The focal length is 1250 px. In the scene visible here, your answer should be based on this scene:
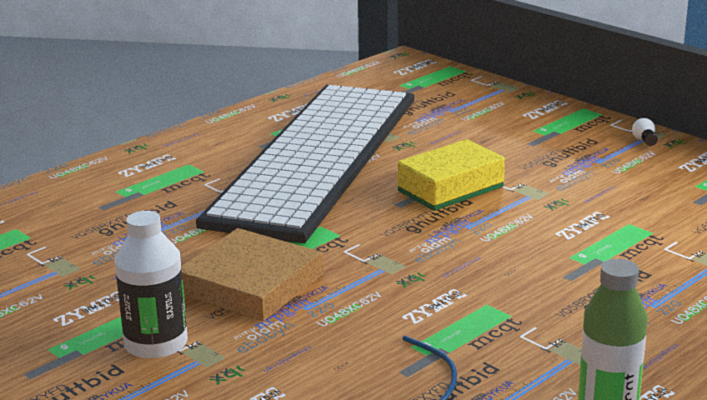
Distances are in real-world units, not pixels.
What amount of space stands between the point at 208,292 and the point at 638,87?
69.9 centimetres

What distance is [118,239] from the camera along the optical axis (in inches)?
54.36

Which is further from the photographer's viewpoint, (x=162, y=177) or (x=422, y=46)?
(x=422, y=46)

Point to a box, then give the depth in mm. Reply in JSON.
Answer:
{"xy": [251, 273], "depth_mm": 1252}

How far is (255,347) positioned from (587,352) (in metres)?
0.322

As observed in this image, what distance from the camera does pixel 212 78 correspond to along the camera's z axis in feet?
14.009

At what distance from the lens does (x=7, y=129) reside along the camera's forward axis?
3.898 m

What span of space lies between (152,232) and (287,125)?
525 mm

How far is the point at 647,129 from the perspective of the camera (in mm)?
1575

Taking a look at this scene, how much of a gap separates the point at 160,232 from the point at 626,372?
431mm

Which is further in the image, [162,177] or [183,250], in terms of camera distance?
[162,177]

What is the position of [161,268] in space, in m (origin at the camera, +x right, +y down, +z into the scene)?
(-0.174, 0.062, 1.131)

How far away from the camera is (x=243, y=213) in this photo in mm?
1395

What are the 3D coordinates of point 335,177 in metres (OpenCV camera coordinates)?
(-0.021, -0.026, 1.475)

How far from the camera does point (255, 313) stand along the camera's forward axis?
122.2cm

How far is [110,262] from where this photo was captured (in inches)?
52.55

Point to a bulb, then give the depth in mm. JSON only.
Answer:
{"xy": [644, 132], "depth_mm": 1574}

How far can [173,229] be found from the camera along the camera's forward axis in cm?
140.0

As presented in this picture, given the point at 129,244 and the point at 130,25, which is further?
the point at 130,25
